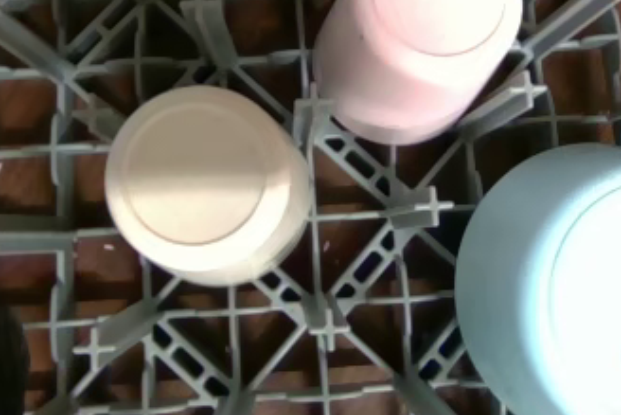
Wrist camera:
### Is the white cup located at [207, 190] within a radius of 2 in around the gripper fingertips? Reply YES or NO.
NO

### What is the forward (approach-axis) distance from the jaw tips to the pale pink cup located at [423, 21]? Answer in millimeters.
126 mm from the fingertips.

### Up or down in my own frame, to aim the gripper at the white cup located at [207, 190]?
Move down.

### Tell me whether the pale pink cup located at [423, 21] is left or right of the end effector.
My answer: right.

